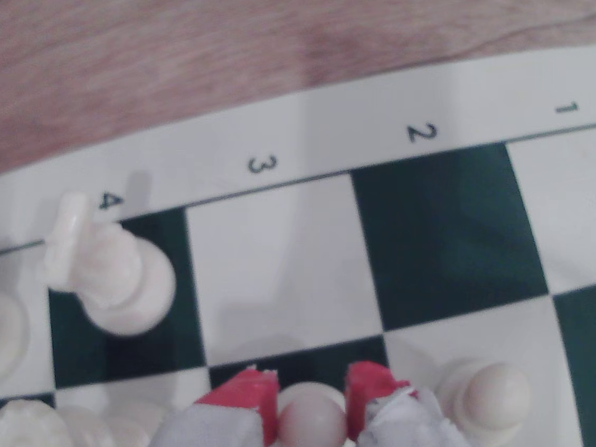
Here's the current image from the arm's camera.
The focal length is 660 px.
[request] Pick the nearer of the spot at pixel column 564, row 76 and the spot at pixel column 33, row 41. Reply in plain English.
[reply] Depth-wise, of the spot at pixel column 564, row 76 and the spot at pixel column 33, row 41, the nearer is the spot at pixel column 564, row 76.
[request] farther from camera: the spot at pixel column 205, row 296 than the spot at pixel column 589, row 427? Return a boolean.
[reply] true
[request] Where along the depth axis is the spot at pixel column 533, row 195, counting from the camera? [centimetres] Reply in plain English.
[reply] The camera is separated from the spot at pixel column 533, row 195 by 13.6cm.
[request] what depth is the spot at pixel column 419, row 367 at
[centimetres] Reply in plain English.
[reply] The spot at pixel column 419, row 367 sits 12.7cm from the camera.
[request] how far is the spot at pixel column 533, row 195 from the spot at pixel column 564, row 76 in real life
[centimetres] Reply in plain English.
[reply] The distance separating the spot at pixel column 564, row 76 and the spot at pixel column 533, row 195 is roughly 3.5cm.
[request] Range to the spot at pixel column 259, row 327? [centimetres] Reply in plain English.
[reply] The scene depth at the spot at pixel column 259, row 327 is 13.4cm.
